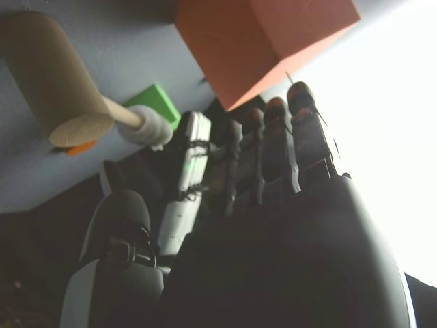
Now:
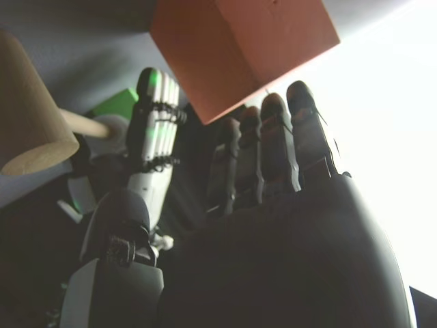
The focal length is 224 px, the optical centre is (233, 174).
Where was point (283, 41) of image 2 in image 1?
[302, 16]
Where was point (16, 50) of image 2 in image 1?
[60, 35]
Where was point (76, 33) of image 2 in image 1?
[110, 22]
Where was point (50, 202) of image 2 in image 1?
[84, 199]
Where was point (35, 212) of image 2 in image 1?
[71, 208]
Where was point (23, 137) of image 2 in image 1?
[67, 107]
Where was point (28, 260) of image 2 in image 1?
[63, 253]
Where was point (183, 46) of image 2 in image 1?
[206, 32]
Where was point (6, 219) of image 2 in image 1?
[45, 214]
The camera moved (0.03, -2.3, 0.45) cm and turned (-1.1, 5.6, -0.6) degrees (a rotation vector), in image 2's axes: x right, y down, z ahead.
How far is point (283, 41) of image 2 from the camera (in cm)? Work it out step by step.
Same point in image 1: (302, 16)
Lens distortion: small
Corrected for the turn = (302, 16) rotated by (1.1, -5.6, 0.6) degrees = (281, 14)
Parallax in y = 14 - 41 = -27 px
Pixels from centre = 14 - 174 = -160 px
Depth = (focal length × move down - pixels from centre × move ahead) / parallax = (224 × (-2.3) - (-160) × 0.45) / (-27) = (-515.2 - (-72)) / (-27) = -443.2 / (-27) = 16.4 cm
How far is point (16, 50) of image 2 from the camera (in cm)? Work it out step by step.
Same point in image 1: (60, 35)
Lens distortion: too large to triangulate
Depth by eye ≈ 12.4 cm
